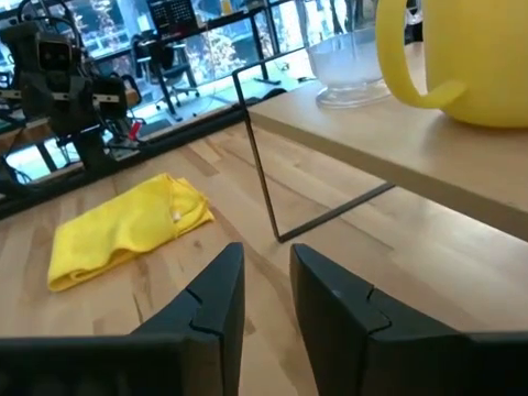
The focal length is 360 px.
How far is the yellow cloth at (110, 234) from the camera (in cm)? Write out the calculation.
Physical size ≈ 21.1 cm
Opposite edges: (49, 265), (196, 191)
Apparent size = sqrt((196 - 49)^2 + (265 - 191)^2) = 165 px
Distance from the camera = focal length * physical size / apparent size = 360 * 21.1 / 165 = 46.0 cm
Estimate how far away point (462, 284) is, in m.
0.275
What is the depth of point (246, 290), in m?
0.332
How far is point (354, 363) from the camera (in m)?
0.066
